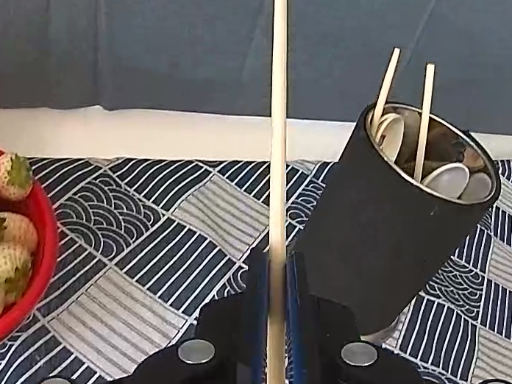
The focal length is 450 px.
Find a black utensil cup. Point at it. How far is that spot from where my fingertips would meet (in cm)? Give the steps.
Where the fingertips would meet: pixel (271, 270), depth ≈ 13.1 cm
Black utensil cup: pixel (377, 232), depth ≈ 26.8 cm
Ahead = object depth - fingertip depth = 26.8 - 13.1 = 13.7 cm
Right of the fingertips ≈ 6.5 cm
Down from the fingertips ≈ 1.4 cm
Distance = sqrt(ahead^2 + right^2 + down^2) = sqrt(13.7^2 + 6.5^2 + 1.4^2) = 15.2 cm
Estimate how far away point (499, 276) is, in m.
0.448
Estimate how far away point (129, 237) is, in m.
0.353
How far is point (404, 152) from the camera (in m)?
0.334
